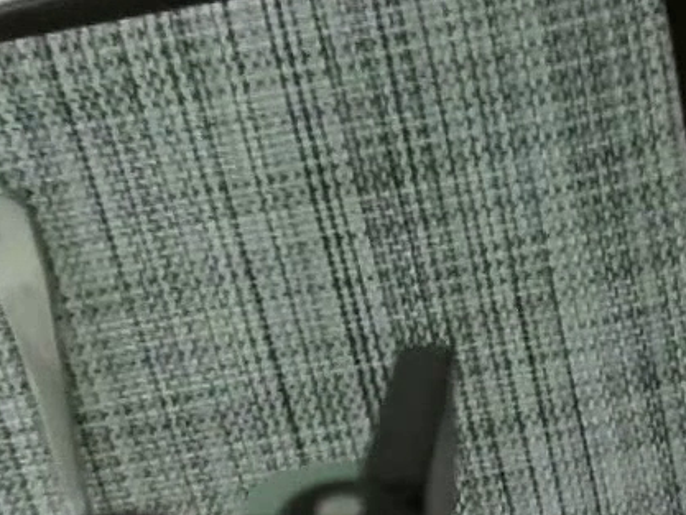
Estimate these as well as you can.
From where the picture was taken, the point at (x=515, y=232) is about 27.6 cm away.
The point at (x=515, y=232) and the point at (x=344, y=99) sit about 4.9 cm from each other.
As the crow flies, the point at (x=519, y=245) to the point at (x=61, y=469) is 12.4 cm.
The point at (x=344, y=99) lies at roughly 26.9 cm from the camera.
Looking through the camera, the point at (x=326, y=45) is about 26.6 cm away.
The range from the camera to the point at (x=519, y=245) is 27.6 cm.
